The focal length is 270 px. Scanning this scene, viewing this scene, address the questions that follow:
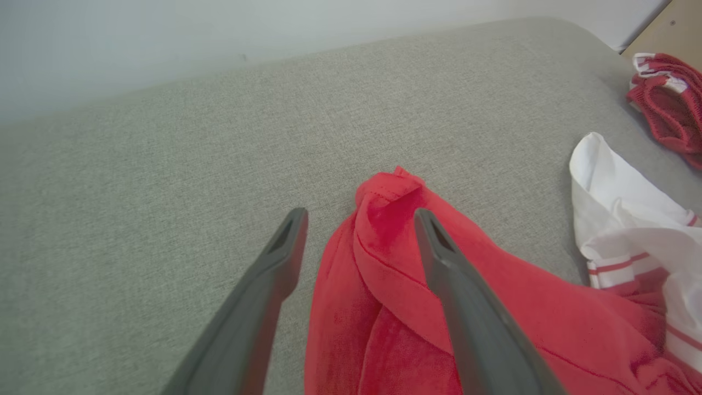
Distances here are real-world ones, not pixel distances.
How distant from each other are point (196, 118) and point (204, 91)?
0.040 meters

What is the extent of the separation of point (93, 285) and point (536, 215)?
0.302 metres

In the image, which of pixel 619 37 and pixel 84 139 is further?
pixel 619 37

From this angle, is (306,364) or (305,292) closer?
(306,364)

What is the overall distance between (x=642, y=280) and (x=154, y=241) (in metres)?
0.318

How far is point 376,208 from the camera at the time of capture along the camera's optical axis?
147 mm

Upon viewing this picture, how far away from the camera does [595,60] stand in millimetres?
341

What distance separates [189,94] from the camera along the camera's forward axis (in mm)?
241

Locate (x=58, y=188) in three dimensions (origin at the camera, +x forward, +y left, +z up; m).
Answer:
(0.176, 0.205, 0.014)

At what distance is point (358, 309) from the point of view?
14.5 centimetres

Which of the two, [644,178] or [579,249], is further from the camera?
[644,178]

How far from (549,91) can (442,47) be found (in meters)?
0.129

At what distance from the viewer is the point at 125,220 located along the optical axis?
0.552 feet

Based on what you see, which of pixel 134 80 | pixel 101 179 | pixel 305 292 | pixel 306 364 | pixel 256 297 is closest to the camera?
pixel 256 297

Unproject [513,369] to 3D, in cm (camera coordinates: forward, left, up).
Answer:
(5.3, -3.3, -3.3)

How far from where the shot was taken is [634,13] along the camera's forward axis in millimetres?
759

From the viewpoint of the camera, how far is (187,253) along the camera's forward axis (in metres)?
0.163

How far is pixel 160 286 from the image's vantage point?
152 millimetres

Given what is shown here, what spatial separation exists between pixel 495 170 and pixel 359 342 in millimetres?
175

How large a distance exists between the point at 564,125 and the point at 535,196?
0.107m

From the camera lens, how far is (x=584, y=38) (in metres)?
0.381

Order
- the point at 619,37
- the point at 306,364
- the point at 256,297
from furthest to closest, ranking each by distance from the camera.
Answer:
the point at 619,37 → the point at 306,364 → the point at 256,297

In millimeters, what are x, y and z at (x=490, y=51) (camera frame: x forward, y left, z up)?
(318, -171, 194)
